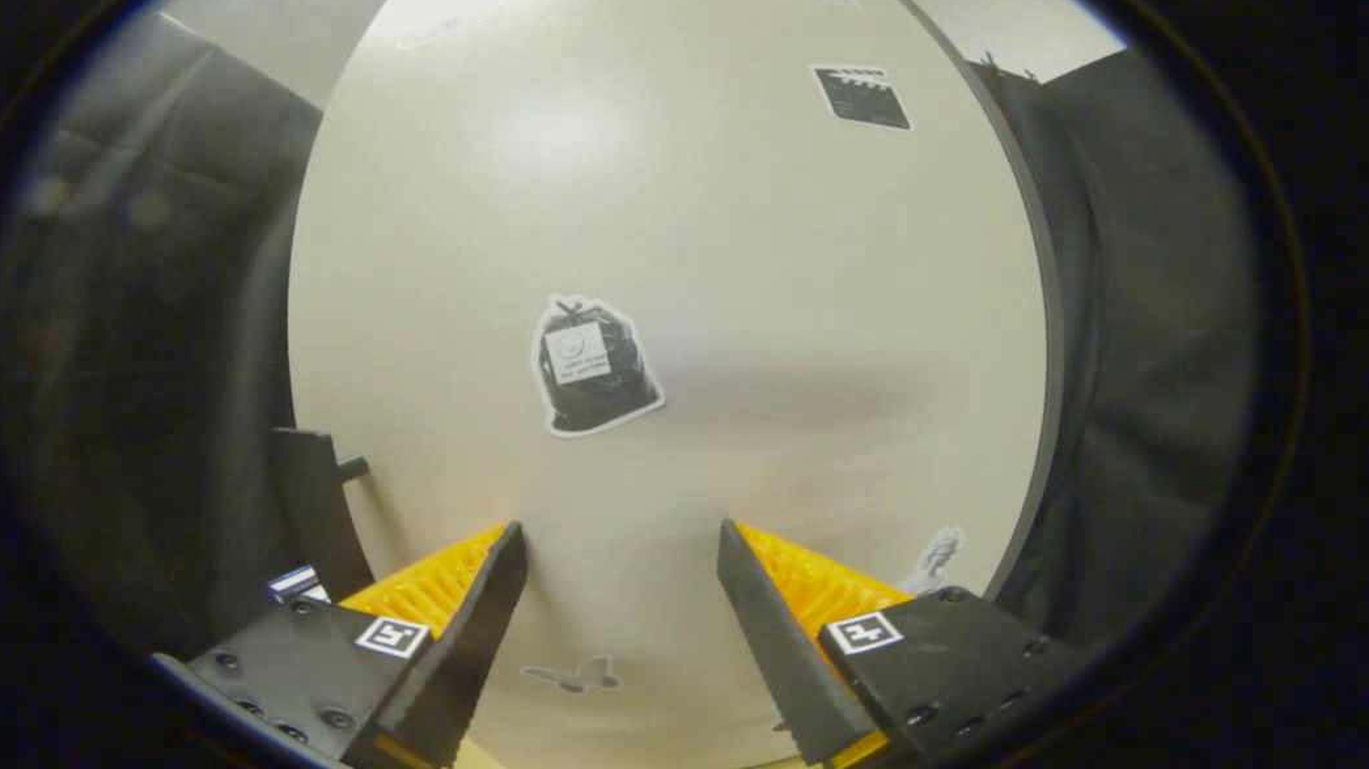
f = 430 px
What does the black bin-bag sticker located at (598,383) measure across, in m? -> 0.037 meters
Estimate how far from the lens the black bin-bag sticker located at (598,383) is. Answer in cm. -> 14.3 centimeters
